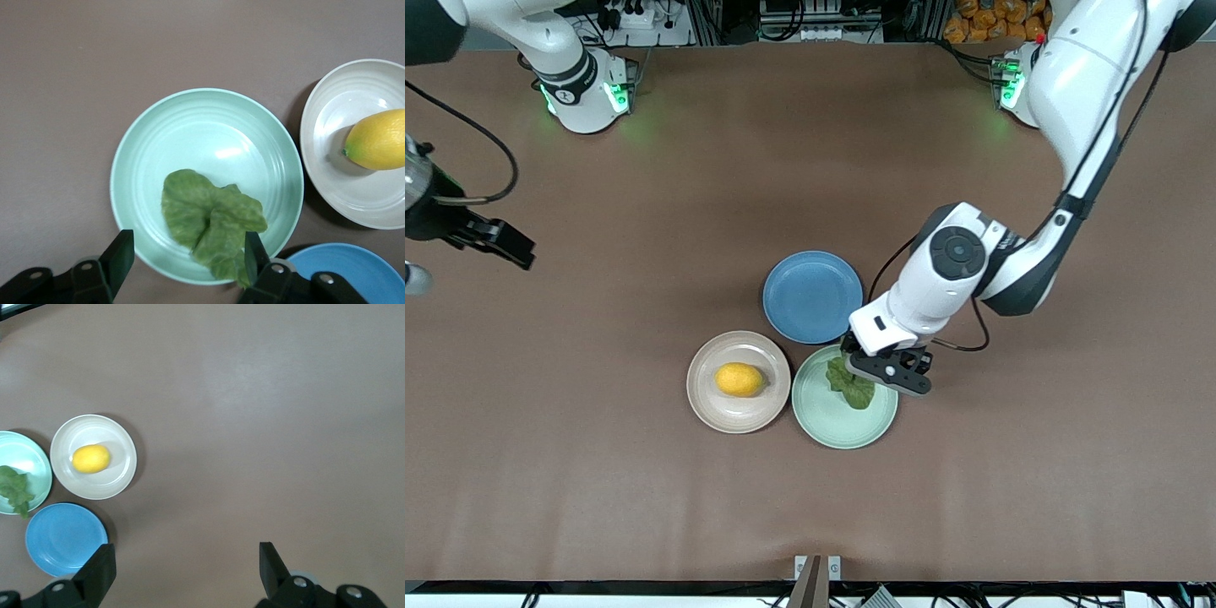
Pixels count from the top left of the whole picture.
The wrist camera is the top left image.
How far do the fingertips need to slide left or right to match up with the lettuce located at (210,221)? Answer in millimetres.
16 mm right or so.
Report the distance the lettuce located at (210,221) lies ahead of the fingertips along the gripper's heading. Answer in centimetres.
Estimated 8.4 cm.
